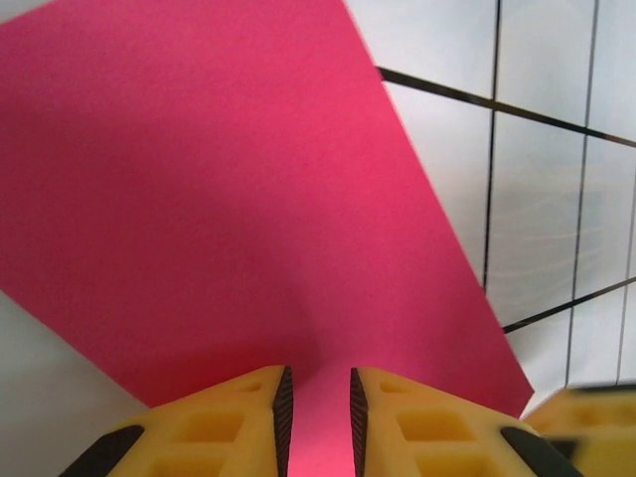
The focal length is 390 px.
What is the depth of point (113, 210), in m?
0.078
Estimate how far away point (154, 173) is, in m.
0.082
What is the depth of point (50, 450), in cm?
7.7
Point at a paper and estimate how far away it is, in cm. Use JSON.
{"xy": [219, 199], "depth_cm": 9.0}
